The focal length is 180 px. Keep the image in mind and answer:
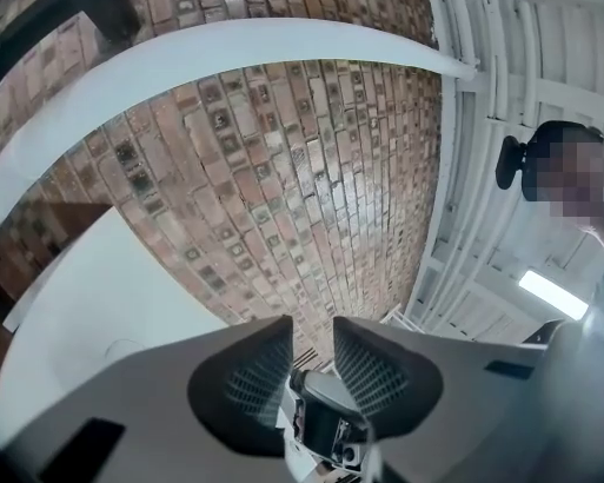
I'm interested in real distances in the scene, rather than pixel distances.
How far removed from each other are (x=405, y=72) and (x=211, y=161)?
94.7 centimetres

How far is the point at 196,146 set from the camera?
386 mm

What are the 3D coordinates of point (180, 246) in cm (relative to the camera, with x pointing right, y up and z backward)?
(-36.5, -2.1, -48.7)

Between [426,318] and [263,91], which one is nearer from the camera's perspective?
[263,91]

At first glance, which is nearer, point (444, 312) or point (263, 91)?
point (263, 91)

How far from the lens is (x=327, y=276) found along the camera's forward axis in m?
0.93

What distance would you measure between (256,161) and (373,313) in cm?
176.2

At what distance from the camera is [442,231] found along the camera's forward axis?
198.3 cm

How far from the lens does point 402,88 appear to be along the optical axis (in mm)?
586

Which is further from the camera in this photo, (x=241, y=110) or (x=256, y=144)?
(x=256, y=144)

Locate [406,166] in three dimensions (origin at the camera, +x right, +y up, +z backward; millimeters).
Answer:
(593, 419, -856)

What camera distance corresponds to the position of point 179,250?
49.1 centimetres

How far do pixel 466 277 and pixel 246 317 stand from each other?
2224 millimetres

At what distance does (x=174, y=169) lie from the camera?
0.39 metres

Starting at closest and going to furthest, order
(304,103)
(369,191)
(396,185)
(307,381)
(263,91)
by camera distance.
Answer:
(307,381)
(263,91)
(304,103)
(369,191)
(396,185)

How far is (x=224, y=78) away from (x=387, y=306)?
2.23 metres

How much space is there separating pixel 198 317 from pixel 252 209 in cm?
40.2

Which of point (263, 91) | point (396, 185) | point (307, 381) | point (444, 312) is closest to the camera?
point (307, 381)

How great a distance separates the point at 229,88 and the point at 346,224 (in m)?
0.69

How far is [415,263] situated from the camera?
1661 millimetres

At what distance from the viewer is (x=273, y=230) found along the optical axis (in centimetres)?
63.0

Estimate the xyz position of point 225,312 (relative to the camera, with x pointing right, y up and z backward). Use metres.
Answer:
(-0.317, -0.298, -0.696)

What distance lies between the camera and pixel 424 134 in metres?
0.81
